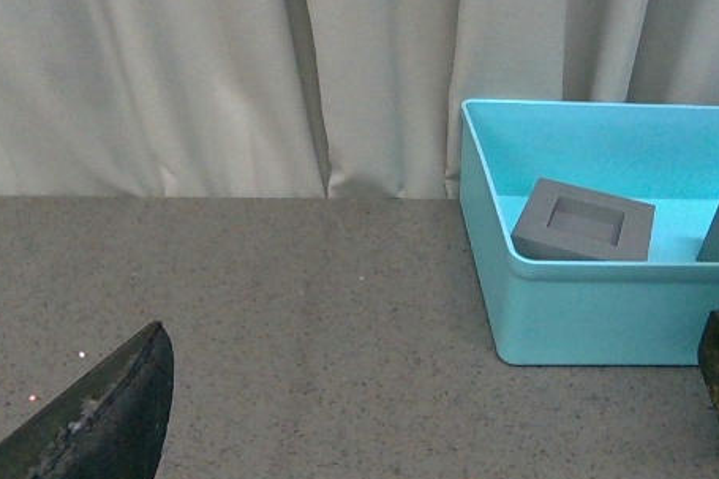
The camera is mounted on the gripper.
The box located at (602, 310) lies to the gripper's right.
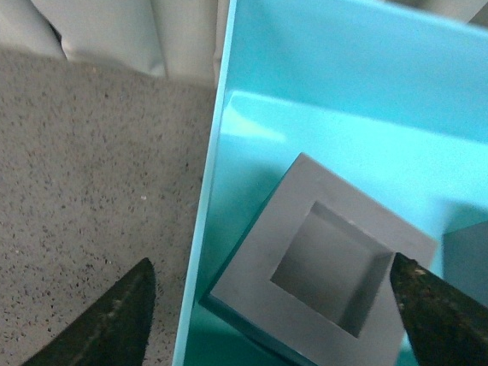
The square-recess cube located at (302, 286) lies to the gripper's right.
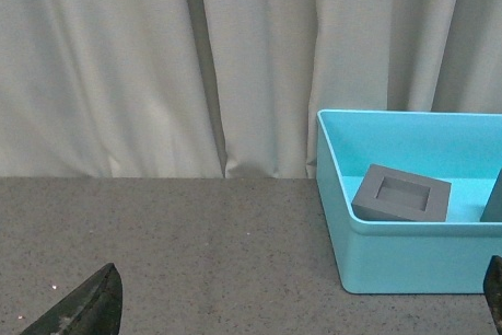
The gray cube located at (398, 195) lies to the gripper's right.
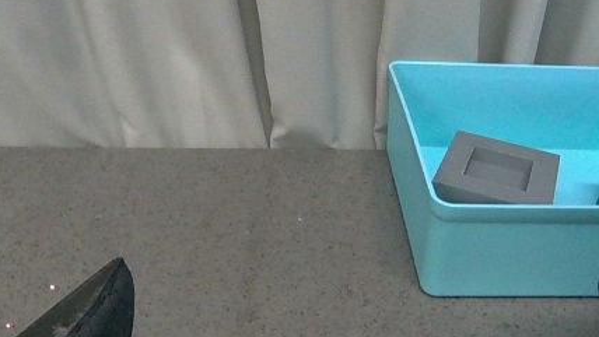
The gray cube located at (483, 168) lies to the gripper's right.
